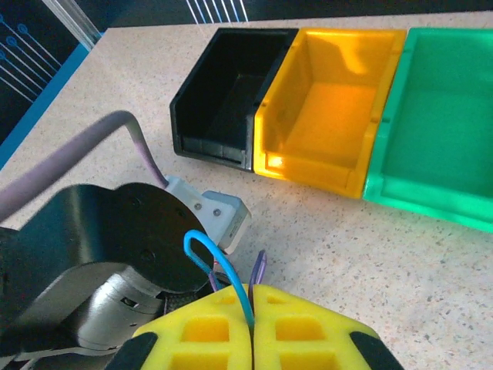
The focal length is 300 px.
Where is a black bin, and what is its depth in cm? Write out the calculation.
Position in the image: (214, 105)
Edge pixels: (204, 159), (246, 29)
Size in the image = sqrt((246 - 204)**2 + (159 - 29)**2) = 137 px
Actual size ~ 18.2 cm
Depth = focal length * actual size / size in the image = 300 * 18.2 / 137 = 39.9 cm
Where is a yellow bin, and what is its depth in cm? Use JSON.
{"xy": [319, 115], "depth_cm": 38.9}
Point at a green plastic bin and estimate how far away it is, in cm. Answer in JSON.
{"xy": [430, 169], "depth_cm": 31.3}
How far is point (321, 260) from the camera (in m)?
0.309
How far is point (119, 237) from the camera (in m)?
0.111
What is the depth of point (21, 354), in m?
0.107
